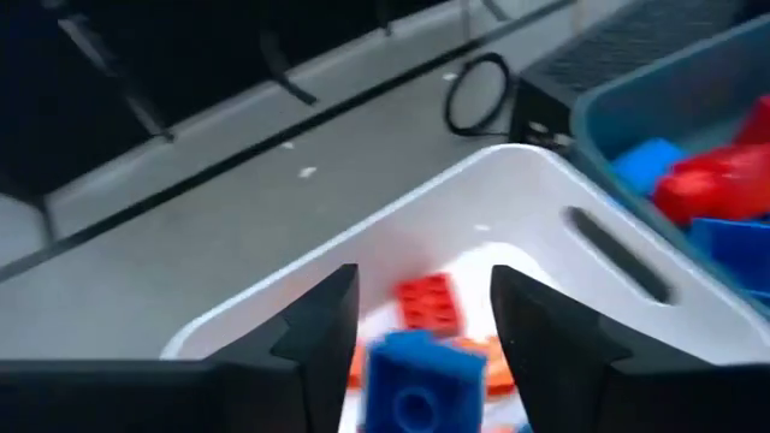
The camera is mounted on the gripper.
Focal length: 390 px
Would a rule saying the gripper must be to the left of the blue block at (643, 164), in the camera's view, be satisfied? Format: JSON
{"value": "yes"}

Which half of the frame is the worse place to drop a tool that must not touch the part of the teal bin at (682, 101), right or left? Format: JSON
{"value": "right"}

If a curtain were drawn across the photo starting from the right edge, would the teal bin at (682, 101) be hidden before the centre is? Format: JSON
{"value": "yes"}

